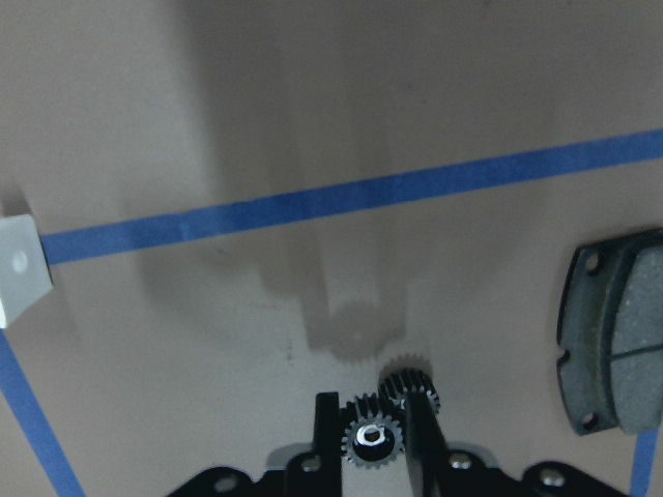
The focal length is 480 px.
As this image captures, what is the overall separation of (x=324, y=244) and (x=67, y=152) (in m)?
0.081

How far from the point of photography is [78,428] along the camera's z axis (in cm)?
17.6

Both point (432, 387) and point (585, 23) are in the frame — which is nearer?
point (585, 23)

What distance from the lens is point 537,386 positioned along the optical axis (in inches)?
7.69

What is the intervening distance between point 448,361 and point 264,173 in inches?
3.95

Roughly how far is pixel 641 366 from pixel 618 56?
0.376ft

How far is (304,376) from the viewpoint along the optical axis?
17.9cm

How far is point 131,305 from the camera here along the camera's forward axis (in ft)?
0.522

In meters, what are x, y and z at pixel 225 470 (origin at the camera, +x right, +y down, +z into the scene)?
(-0.024, 0.049, 0.107)

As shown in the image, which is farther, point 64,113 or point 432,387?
point 432,387

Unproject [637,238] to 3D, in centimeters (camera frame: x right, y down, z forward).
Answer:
(10.7, -0.4, 16.9)

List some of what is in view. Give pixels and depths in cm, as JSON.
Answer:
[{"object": "gear", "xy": [373, 440], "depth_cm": 16.8}]

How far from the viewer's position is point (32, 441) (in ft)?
0.575

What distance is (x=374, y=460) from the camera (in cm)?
16.6

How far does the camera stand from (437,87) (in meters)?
0.144

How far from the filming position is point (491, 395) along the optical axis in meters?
0.194

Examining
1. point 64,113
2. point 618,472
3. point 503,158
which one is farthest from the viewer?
point 618,472

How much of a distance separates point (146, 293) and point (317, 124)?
7.8 centimetres
